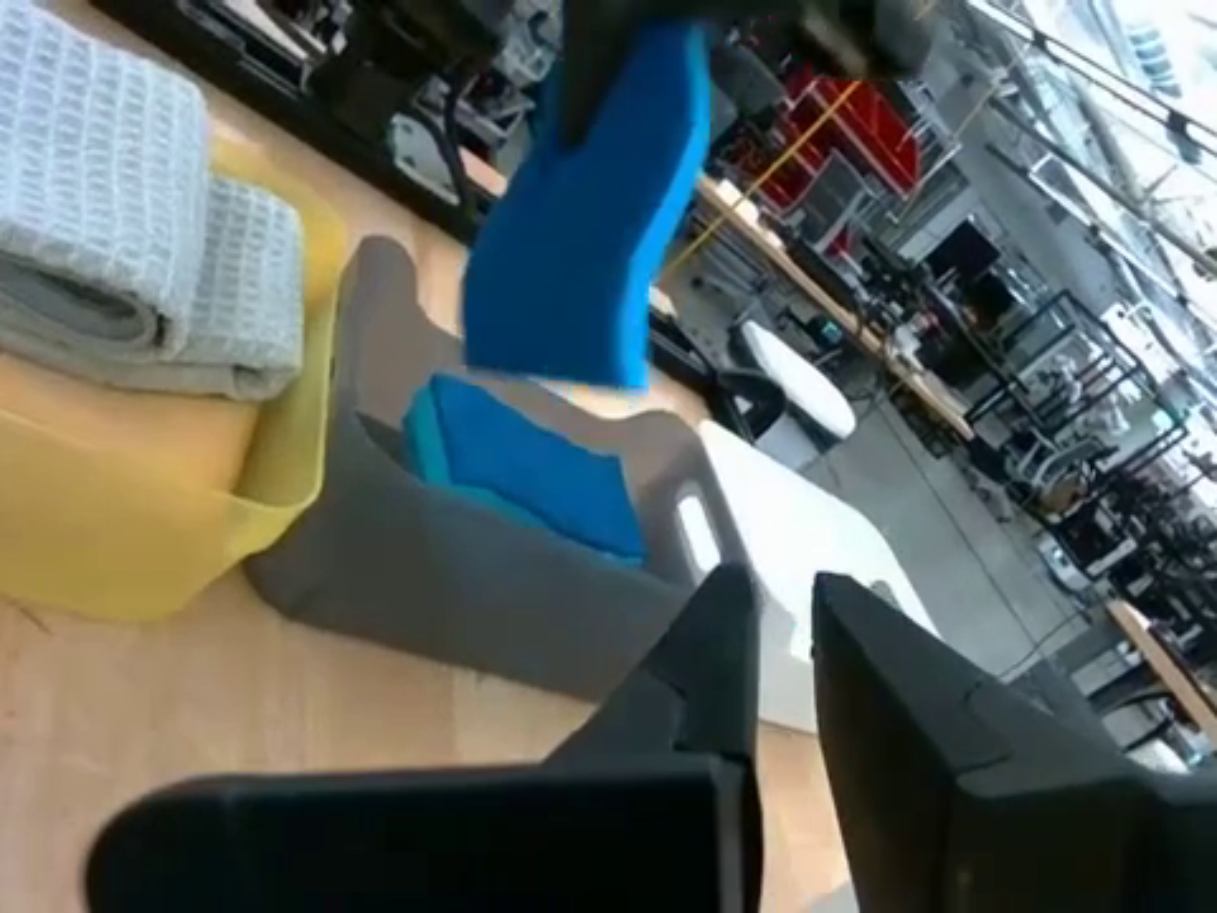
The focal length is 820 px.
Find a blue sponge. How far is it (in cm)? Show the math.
Location: (584, 219)
Endpoints: (542, 376), (624, 67)
Apparent span = sqrt((624 - 542)^2 + (376 - 67)^2) = 320 px
Actual span: about 9.3 cm
Distance from the camera = focal length * actual span / apparent span = 820 * 9.3 / 320 = 23.8 cm
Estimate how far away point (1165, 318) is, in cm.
418.8
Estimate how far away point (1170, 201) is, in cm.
419.7
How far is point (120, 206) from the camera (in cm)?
22.6
